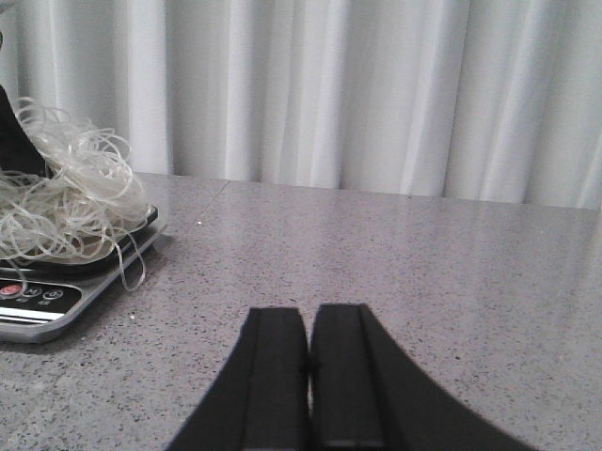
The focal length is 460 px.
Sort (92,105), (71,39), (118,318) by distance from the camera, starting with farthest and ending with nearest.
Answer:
1. (92,105)
2. (71,39)
3. (118,318)

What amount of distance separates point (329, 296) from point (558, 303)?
7.79 inches

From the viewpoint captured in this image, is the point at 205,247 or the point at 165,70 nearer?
the point at 205,247

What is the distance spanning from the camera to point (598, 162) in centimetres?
68.7

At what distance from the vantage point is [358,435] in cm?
7.0

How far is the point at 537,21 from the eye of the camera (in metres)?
0.615

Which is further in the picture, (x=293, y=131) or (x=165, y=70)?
(x=293, y=131)

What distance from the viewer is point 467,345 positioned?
0.330m

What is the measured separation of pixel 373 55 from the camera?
0.674 meters

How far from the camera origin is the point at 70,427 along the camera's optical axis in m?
0.233

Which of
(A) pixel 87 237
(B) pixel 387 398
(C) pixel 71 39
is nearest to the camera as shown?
(B) pixel 387 398

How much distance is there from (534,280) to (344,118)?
1.193ft

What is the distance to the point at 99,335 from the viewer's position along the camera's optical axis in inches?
12.07

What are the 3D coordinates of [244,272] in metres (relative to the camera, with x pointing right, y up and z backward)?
(-0.048, -0.051, -0.414)

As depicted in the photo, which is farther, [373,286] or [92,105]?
[92,105]

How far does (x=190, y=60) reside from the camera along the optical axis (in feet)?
2.279

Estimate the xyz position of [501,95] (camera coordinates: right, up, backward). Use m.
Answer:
(0.289, 0.170, -0.664)

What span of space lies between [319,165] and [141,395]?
50.2cm

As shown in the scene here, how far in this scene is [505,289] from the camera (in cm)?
41.9

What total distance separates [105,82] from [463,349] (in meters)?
0.645

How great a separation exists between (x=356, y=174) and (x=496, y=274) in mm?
323

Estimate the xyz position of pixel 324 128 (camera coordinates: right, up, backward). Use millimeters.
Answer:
(40, 130, -695)

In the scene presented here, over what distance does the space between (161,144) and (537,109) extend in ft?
1.818
